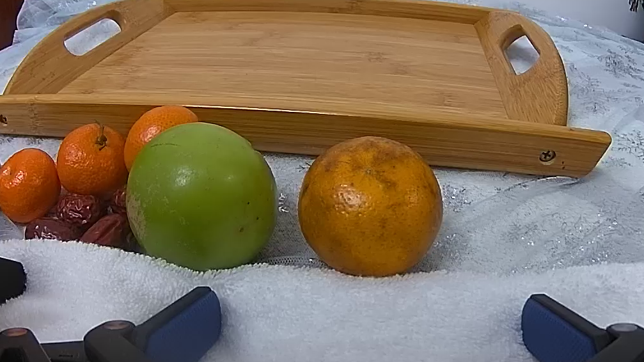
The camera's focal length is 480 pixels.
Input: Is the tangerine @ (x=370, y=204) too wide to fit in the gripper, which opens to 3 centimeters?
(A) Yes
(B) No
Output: (A) Yes
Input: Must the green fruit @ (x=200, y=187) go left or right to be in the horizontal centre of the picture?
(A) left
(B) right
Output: (B) right
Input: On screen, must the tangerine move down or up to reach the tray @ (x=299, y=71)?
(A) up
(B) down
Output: (A) up
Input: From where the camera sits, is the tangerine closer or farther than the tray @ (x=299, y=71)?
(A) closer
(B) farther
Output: (A) closer
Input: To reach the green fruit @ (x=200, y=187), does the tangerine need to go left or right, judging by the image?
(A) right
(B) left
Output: (B) left
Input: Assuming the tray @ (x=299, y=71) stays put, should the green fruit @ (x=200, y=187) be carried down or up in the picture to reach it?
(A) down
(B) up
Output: (B) up
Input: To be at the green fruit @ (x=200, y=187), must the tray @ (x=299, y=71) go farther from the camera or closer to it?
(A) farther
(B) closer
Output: (B) closer
